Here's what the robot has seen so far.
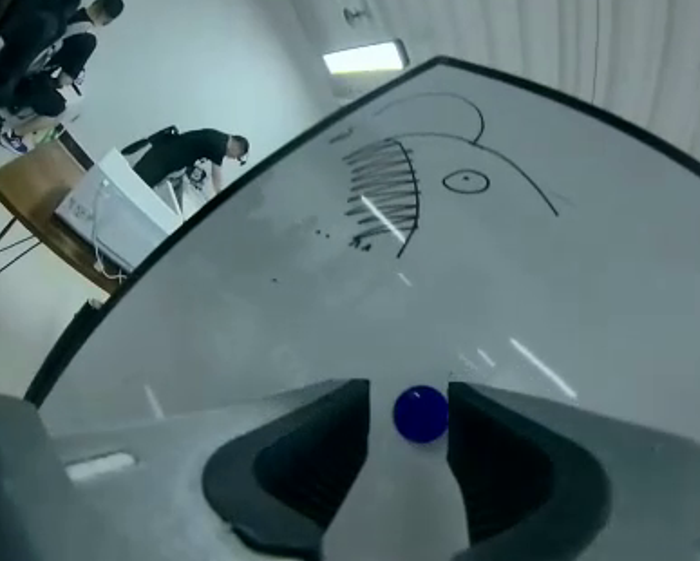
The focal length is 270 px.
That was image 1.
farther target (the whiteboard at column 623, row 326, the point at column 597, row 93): the point at column 597, row 93
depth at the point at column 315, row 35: 95.8 inches
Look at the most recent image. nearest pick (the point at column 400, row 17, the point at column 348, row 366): the point at column 348, row 366
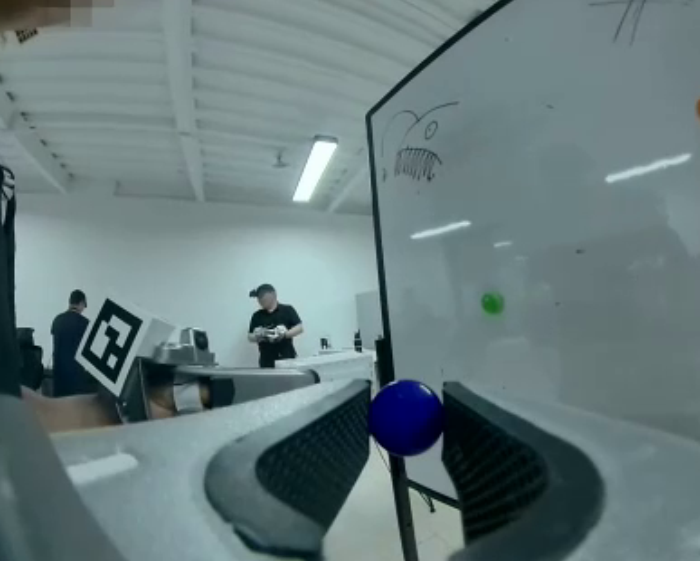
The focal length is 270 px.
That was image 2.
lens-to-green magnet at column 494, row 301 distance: 14.1 inches
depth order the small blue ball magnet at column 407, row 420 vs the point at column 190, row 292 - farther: the point at column 190, row 292
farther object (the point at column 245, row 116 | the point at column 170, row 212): the point at column 170, row 212
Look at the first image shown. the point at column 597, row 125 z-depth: 6.2 inches
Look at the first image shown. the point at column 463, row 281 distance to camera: 6.0 inches
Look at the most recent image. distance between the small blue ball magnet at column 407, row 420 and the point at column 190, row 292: 143.6 inches
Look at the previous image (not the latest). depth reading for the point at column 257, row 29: 86.0 inches
